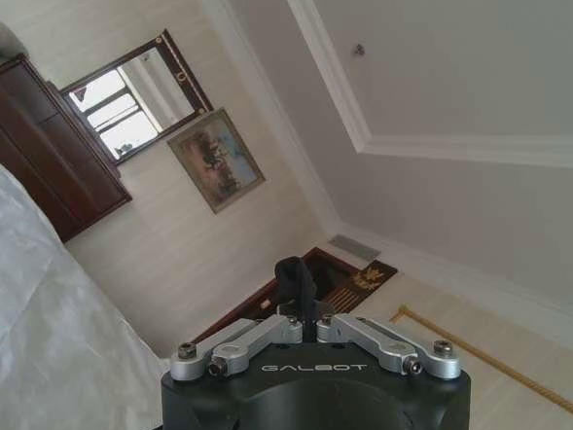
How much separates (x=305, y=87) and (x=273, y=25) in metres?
0.518

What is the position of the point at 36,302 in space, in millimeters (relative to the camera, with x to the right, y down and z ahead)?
(-597, 208, 897)

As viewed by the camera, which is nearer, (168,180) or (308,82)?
(308,82)

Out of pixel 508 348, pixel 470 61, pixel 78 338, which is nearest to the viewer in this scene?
pixel 78 338

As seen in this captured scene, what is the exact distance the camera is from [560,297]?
2.240m

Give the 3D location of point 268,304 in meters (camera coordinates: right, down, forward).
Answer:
(-0.180, 0.927, 3.931)

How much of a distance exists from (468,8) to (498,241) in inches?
53.81

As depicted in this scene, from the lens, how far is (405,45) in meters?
2.206

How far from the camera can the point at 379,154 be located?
2.867 meters

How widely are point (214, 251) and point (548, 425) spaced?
2838 mm

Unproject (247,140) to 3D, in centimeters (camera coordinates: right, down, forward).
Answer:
(-37.4, -71.4, 370.0)

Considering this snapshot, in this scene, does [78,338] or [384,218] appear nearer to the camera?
[78,338]

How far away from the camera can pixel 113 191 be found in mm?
2832

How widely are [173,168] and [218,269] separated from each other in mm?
1085

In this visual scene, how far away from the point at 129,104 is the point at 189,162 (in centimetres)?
68.7

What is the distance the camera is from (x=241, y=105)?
11.855 ft

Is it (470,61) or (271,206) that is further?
(271,206)

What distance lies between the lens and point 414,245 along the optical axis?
128.39 inches

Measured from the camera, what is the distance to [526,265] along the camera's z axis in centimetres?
231.7

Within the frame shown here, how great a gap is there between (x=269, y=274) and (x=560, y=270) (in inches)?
101.03

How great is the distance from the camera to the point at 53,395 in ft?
2.363

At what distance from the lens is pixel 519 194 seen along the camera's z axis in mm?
2039

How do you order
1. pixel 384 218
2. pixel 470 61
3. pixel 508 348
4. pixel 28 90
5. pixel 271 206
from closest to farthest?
pixel 470 61 < pixel 508 348 < pixel 28 90 < pixel 384 218 < pixel 271 206
